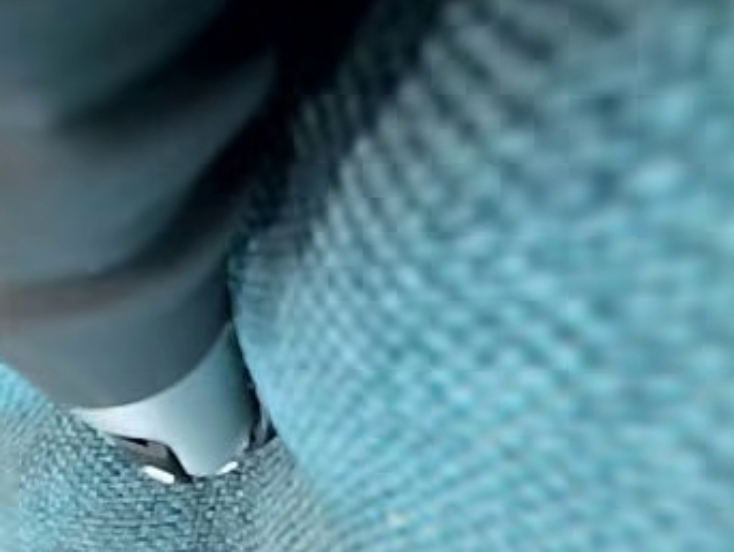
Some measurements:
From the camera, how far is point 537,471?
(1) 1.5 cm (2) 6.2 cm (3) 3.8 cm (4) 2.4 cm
(2) 6.2 cm
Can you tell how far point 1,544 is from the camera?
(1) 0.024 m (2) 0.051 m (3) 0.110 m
(3) 0.110 m
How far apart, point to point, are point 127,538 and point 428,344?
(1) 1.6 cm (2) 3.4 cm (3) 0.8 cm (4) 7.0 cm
(4) 7.0 cm
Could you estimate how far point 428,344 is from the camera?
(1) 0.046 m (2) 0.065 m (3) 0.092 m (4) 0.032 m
(2) 0.065 m
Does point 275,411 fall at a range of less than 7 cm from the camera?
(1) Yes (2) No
(2) No
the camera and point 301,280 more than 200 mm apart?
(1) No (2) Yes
(1) No
